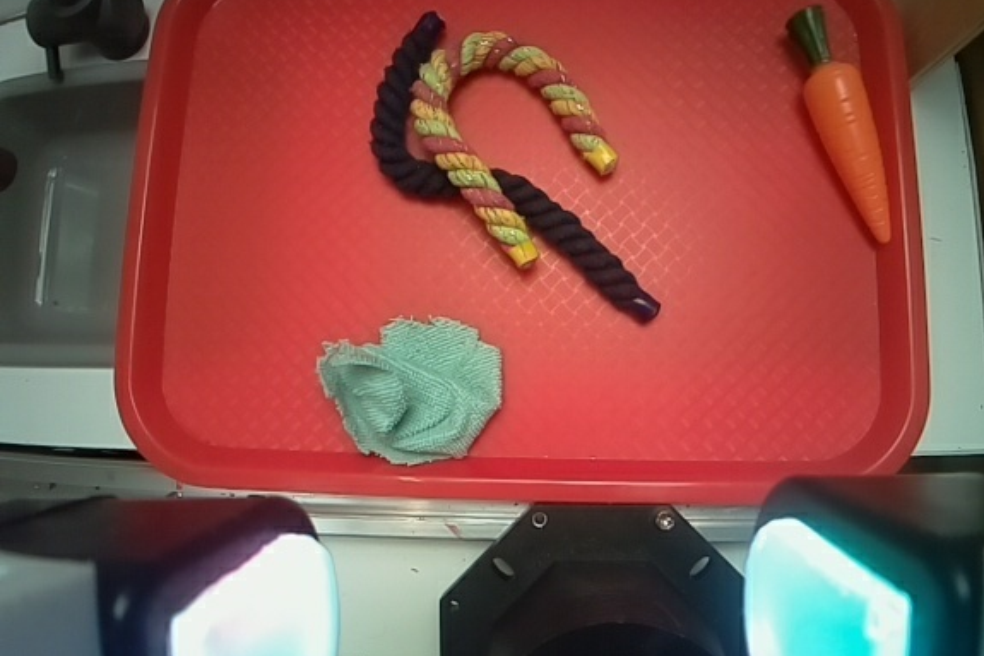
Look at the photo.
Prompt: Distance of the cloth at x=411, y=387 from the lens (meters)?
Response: 0.269m or so.

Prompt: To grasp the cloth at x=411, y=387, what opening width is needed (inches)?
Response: Something like 3.3in.

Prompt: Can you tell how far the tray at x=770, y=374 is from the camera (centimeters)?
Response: 27.7cm or so.

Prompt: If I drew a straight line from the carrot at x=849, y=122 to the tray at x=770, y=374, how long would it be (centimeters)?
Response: That's roughly 13.0cm.

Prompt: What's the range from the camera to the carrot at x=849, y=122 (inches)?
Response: 10.6in or so.

